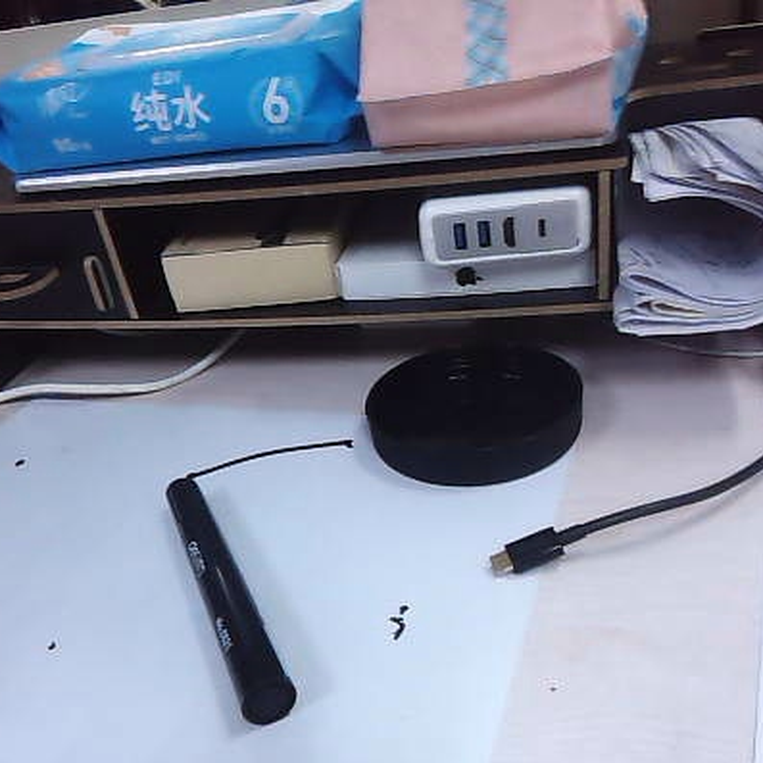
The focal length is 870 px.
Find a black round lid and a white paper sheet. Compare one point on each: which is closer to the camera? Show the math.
Black round lid: at (466, 418), depth ≈ 39.4 cm
White paper sheet: at (4, 735), depth ≈ 29.4 cm
Comparison: 29.4 < 39.4
Closer: white paper sheet
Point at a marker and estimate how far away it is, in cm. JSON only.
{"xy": [264, 687], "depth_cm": 27.7}
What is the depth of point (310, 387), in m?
0.465
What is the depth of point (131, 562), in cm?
36.2
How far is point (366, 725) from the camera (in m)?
0.276
